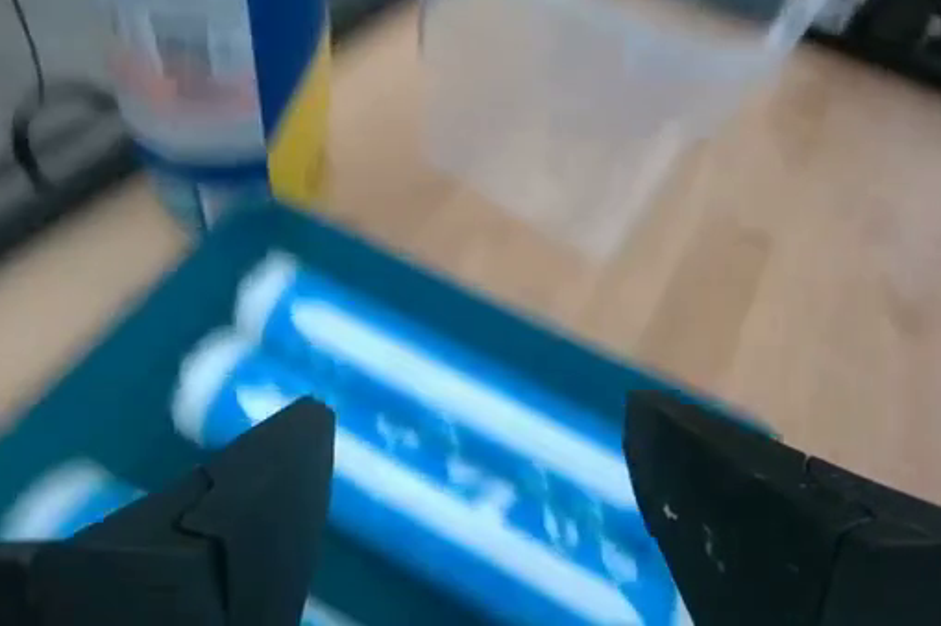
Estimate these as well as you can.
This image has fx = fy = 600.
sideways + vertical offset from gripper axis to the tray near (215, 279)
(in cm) left 10.4, then down 3.0
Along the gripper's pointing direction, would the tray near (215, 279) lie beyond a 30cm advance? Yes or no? no
